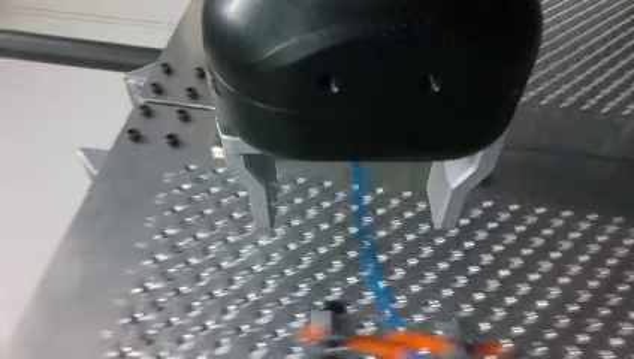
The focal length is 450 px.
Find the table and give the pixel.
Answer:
(186,284)

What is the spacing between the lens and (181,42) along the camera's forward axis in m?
0.442

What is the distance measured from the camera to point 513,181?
359 mm

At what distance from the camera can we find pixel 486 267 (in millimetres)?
302

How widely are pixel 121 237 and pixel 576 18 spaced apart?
0.566m

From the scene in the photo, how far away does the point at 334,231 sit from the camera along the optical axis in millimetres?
310

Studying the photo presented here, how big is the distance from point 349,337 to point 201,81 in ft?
0.864

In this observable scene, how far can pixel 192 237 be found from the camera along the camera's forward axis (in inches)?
11.70

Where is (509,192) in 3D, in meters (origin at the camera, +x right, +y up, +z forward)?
(0.144, 0.001, 0.351)

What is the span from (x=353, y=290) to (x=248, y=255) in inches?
2.77

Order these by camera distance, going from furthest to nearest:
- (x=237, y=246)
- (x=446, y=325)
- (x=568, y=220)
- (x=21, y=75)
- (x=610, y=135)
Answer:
(x=21, y=75), (x=610, y=135), (x=568, y=220), (x=237, y=246), (x=446, y=325)

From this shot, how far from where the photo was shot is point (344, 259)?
29.6 cm

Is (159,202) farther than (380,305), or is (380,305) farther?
(159,202)

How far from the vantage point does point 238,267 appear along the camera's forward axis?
0.285 metres

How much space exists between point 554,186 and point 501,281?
0.111 metres

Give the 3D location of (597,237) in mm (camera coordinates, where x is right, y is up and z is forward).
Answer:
(198, -31, 328)

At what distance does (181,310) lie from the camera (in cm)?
26.3

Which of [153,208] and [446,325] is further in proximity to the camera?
[153,208]
